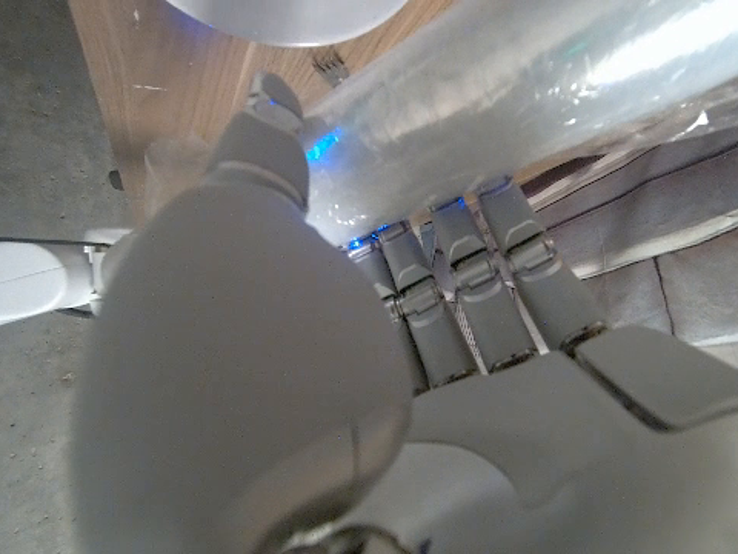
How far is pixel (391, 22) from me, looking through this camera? Pixel (391, 22) sits about 0.283m away.
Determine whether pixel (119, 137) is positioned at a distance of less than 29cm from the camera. No
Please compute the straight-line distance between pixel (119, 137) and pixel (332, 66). That's roughly 0.255m.
